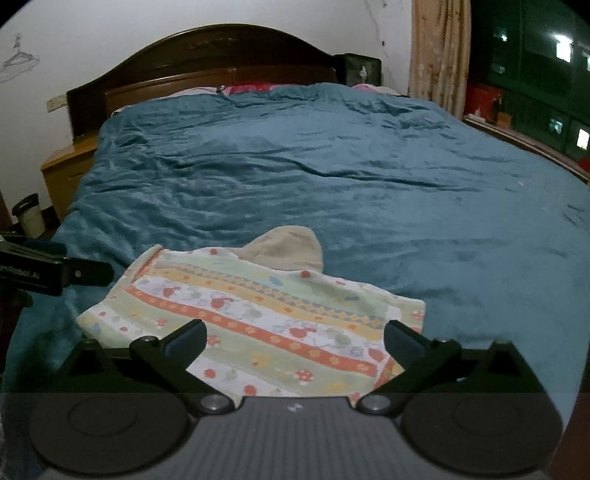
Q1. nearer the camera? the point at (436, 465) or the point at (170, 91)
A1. point at (436, 465)

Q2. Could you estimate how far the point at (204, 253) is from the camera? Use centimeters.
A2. 29.7

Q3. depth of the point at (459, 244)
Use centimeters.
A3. 32.6

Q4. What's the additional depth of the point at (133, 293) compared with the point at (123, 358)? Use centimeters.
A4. 18.6

